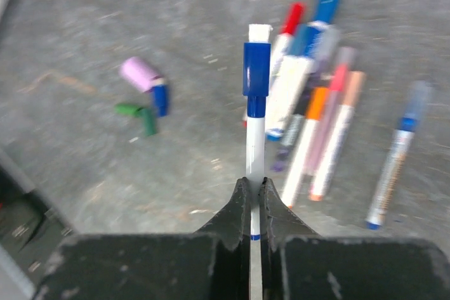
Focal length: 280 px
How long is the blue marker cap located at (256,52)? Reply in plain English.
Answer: The object referred to as the blue marker cap located at (256,52) is roughly 0.041 m long.
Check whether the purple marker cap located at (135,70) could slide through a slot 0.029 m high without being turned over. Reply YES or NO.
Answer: YES
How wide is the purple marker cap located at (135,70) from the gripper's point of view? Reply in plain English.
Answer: Width-wise, the purple marker cap located at (135,70) comes in at 0.026 m.
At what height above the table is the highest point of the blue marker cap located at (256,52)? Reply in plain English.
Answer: The top of the blue marker cap located at (256,52) is 0.148 m above the table.
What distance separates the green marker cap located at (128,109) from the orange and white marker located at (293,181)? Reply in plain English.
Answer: Going straight from the green marker cap located at (128,109) to the orange and white marker located at (293,181) covers 0.200 m.
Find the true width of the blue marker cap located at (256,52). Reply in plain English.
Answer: From the image, the width of the blue marker cap located at (256,52) is estimated at 0.012 m.
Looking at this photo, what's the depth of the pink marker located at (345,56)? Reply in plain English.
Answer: The distance between the lens and the pink marker located at (345,56) is 0.247 m.
